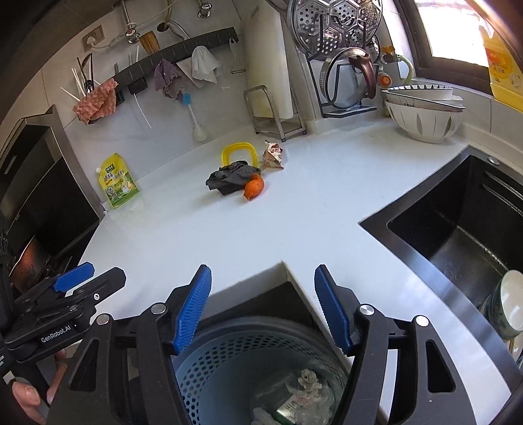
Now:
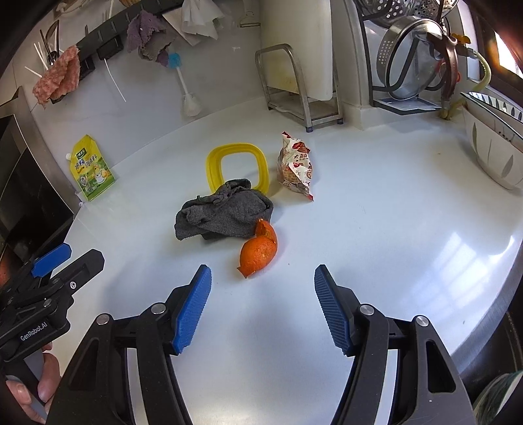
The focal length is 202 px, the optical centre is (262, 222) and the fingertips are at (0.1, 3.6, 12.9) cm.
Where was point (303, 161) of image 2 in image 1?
[277, 151]
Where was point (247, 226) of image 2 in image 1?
[247, 179]
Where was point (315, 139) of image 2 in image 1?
[288, 146]
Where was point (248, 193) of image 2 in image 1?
[247, 166]
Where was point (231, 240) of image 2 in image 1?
[238, 192]
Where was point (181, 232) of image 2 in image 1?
[211, 184]
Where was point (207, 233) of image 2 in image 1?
[225, 185]
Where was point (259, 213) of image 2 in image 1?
[253, 173]
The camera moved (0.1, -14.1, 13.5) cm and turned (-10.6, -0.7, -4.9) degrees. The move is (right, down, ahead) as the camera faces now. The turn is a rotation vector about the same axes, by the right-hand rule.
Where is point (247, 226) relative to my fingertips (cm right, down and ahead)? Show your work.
In image 1: (247, 179)
Lens distortion: small
Without the rotation = (247, 179) rotated by (10.6, 0.7, 4.9) degrees = (254, 137)
Parallax in y = 137 - 226 = -89 px
Pixels from centre = 137 - 222 = -85 px
Depth = (focal length * move down - pixels from centre * move ahead) / parallax = (202 * (-14.1) - (-85) * 13.5) / (-89) = (-2848.2 - (-1147.5)) / (-89) = -1700.7 / (-89) = 19.1 cm
Right of the camera = (x - centre x) * depth / focal length = (247 - 262) * 19.1 / 202 = -1.4 cm
Down from the camera = (y - centre y) * depth / focal length = (226 - 222) * 19.1 / 202 = 0.4 cm
From the fingertips = (right, down, depth) - fingertips = (-1.4, 0.4, 19.1) - (0.1, 3.6, 12.9) = (-1.5, -3.2, 6.2) cm
Between the fingers? no
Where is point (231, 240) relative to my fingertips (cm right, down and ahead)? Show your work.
In image 1: (238, 192)
Lens distortion: small
Without the rotation = (238, 192) rotated by (10.6, 0.7, 4.9) degrees = (244, 150)
Parallax in y = 150 - 240 = -90 px
Pixels from centre = 150 - 222 = -72 px
Depth = (focal length * move down - pixels from centre * move ahead) / parallax = (202 * (-14.1) - (-72) * 13.5) / (-90) = (-2848.2 - (-972)) / (-90) = -1876.2 / (-90) = 20.8 cm
Right of the camera = (x - centre x) * depth / focal length = (231 - 262) * 20.8 / 202 = -3.2 cm
Down from the camera = (y - centre y) * depth / focal length = (240 - 222) * 20.8 / 202 = 1.9 cm
From the fingertips = (right, down, depth) - fingertips = (-3.2, 1.9, 20.8) - (0.1, 3.6, 12.9) = (-3.3, -1.7, 7.9) cm
Between the fingers? no
